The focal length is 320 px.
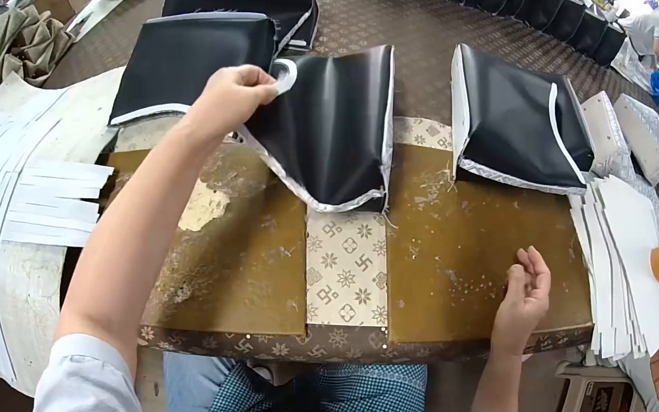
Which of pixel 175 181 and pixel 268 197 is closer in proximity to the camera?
pixel 175 181

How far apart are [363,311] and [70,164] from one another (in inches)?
21.60

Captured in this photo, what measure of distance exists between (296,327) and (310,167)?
0.202 metres

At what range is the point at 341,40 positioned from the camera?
677 millimetres

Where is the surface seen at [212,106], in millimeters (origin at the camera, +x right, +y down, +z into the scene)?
(-111, -97, 277)

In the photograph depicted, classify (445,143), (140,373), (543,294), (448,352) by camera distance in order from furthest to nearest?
(140,373) > (445,143) > (448,352) > (543,294)

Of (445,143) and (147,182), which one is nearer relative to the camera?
(147,182)

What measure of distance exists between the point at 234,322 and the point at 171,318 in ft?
0.289

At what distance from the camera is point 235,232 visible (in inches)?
16.61

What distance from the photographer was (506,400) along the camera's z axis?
11.74 inches

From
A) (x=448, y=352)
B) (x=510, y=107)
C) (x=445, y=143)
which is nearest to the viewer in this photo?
(x=448, y=352)

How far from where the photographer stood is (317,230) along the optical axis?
439 mm

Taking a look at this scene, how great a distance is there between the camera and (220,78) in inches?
11.81

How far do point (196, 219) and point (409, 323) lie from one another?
329 mm

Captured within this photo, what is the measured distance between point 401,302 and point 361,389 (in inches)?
8.89

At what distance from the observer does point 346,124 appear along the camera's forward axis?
0.419m

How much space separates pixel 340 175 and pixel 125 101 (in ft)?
1.482

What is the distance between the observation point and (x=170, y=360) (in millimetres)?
477

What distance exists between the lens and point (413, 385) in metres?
0.483

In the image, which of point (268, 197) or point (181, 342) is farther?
point (268, 197)

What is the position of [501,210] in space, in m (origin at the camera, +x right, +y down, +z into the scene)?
(0.291, 0.000, 0.478)

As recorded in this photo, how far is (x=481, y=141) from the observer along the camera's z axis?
1.401ft

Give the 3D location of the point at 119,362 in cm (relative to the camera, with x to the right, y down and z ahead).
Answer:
(-17.1, 11.9, 18.7)
